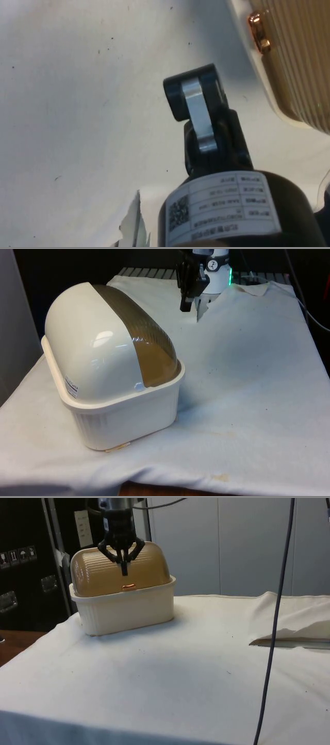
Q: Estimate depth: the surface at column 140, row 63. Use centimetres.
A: 46.3cm
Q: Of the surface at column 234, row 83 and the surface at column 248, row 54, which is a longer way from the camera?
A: the surface at column 234, row 83
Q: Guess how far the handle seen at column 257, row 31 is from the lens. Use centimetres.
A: 30.3cm
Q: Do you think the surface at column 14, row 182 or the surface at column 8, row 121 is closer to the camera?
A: the surface at column 8, row 121
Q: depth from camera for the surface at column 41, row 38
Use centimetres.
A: 42.3cm
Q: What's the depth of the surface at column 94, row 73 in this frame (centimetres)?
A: 46.3cm
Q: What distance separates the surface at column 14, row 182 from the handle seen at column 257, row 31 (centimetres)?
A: 48.1cm
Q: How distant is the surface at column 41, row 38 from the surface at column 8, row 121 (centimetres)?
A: 14.8cm
